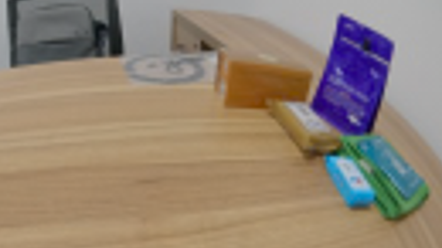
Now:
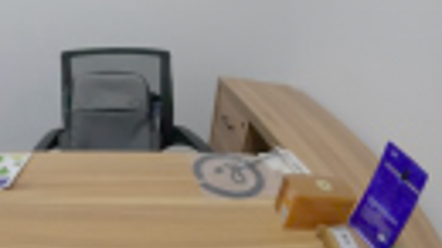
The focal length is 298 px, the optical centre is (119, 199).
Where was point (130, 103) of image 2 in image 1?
[75, 33]
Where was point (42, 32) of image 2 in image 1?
out of view
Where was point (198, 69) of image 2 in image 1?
[156, 9]
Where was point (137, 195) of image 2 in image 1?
[58, 89]
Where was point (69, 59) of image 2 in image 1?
[15, 3]
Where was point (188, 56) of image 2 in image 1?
out of view
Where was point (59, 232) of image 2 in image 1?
out of view
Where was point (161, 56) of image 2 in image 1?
out of view
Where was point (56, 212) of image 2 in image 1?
out of view
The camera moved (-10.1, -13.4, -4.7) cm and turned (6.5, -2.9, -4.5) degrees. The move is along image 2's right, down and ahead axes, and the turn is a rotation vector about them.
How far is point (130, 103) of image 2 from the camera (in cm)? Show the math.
Same point in image 1: (75, 33)
Lens distortion: too large to triangulate
Depth ≈ 100.9 cm
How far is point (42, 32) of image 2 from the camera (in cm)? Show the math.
Same point in image 1: out of view, so can't triangulate
Depth ≈ 148.1 cm
